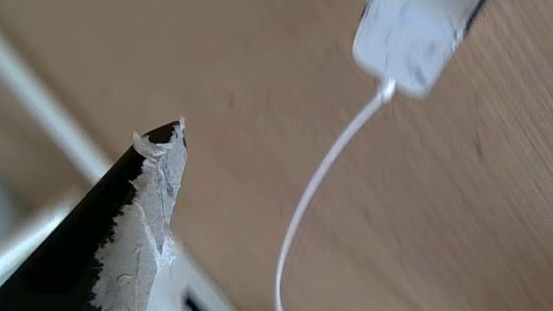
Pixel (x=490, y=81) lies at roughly 0.198 m from the camera.
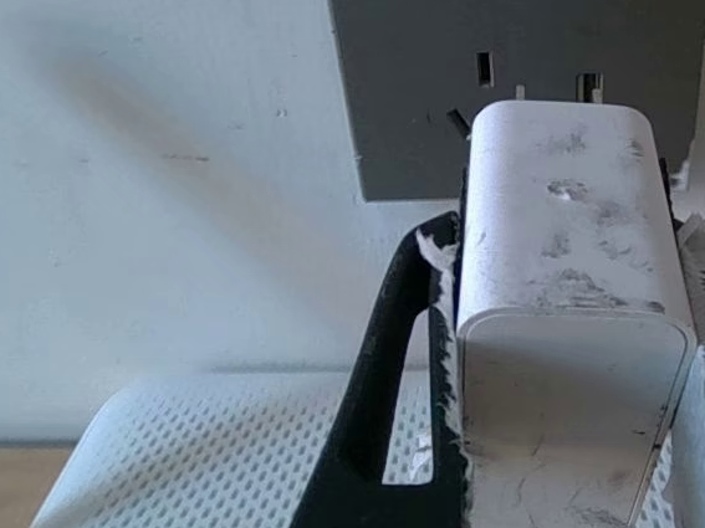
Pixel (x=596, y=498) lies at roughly 0.116 m from the camera.
